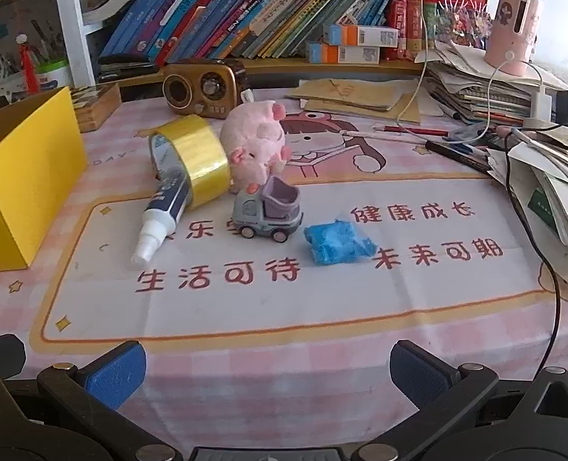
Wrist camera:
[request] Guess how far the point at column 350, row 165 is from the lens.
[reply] 45.3 centimeters
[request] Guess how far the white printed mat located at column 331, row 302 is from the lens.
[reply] 28.5 centimeters
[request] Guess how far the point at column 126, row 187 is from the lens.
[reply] 42.3 centimeters
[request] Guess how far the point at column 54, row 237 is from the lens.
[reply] 35.1 centimeters
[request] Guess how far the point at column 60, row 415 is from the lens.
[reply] 6.6 centimeters
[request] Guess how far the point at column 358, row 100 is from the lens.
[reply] 61.5 centimeters
